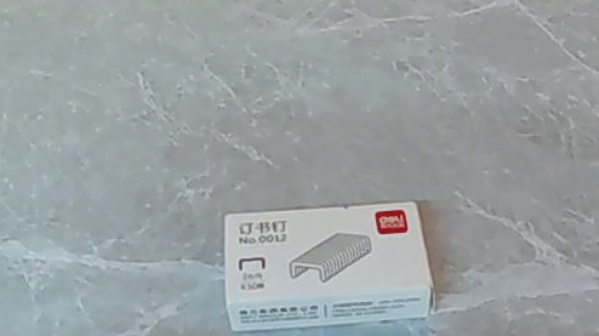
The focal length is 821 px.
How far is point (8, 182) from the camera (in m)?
0.244
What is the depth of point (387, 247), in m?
0.218
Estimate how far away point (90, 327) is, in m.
0.209
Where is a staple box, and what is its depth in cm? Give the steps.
Location: (330, 266)
Endpoints: (225, 273), (428, 259)
Size in pixels = √((428 - 225)² + (273 - 259)²) = 203 px
Actual size ≈ 5.5 cm
Distance from the camera = focal length · actual size / size in pixels = 821 · 5.5 / 203 = 22.2 cm
